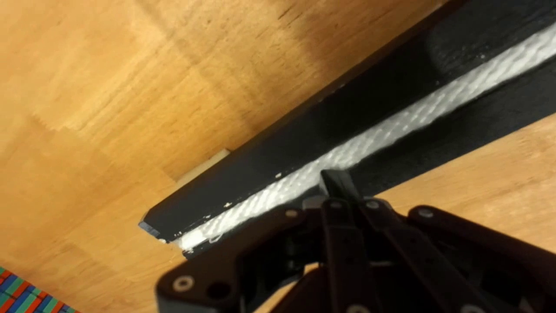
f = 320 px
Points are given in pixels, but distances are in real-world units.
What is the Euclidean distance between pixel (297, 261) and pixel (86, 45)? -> Close to 8.1 inches.
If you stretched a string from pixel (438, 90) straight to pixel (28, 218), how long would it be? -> approx 16.2 inches
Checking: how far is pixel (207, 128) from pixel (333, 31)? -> approx 4.6 inches
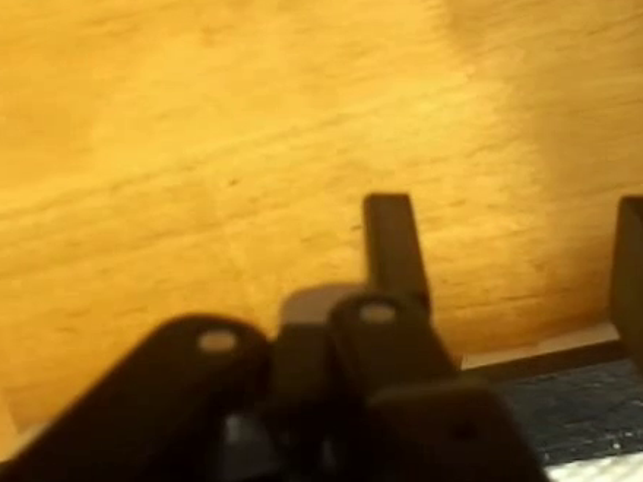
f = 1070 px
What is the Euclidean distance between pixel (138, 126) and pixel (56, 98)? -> Close to 1.2 inches.
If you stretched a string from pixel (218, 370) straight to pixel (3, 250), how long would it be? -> approx 11.9 inches
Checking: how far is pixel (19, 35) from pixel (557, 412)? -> approx 8.5 inches
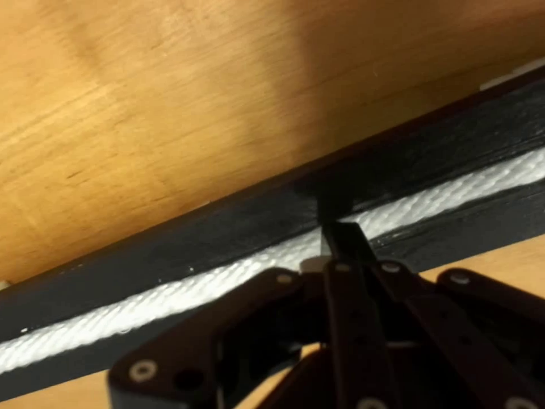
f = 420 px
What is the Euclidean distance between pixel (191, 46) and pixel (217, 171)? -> Close to 2.7 inches.
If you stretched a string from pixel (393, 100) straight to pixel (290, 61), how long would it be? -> approx 2.2 inches
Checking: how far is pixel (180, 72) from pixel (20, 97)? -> approx 3.7 inches
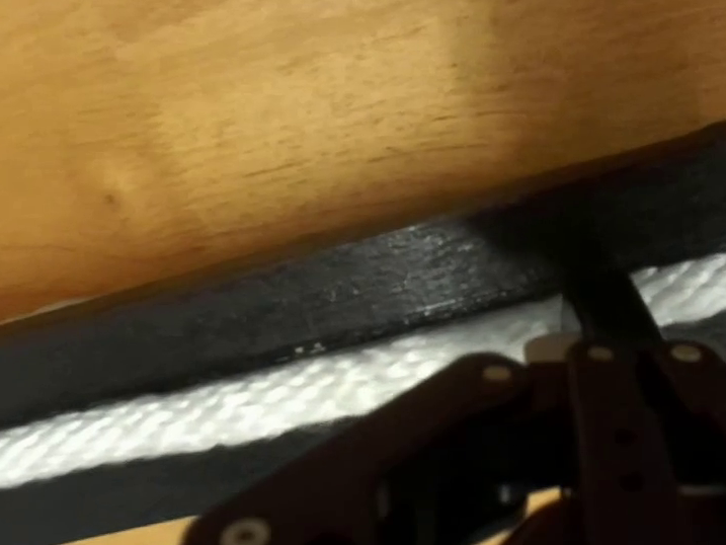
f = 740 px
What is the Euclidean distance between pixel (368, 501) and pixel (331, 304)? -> Close to 3.9 inches.
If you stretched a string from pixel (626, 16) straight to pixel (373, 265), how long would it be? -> approx 3.9 inches
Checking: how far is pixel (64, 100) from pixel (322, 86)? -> approx 3.2 inches
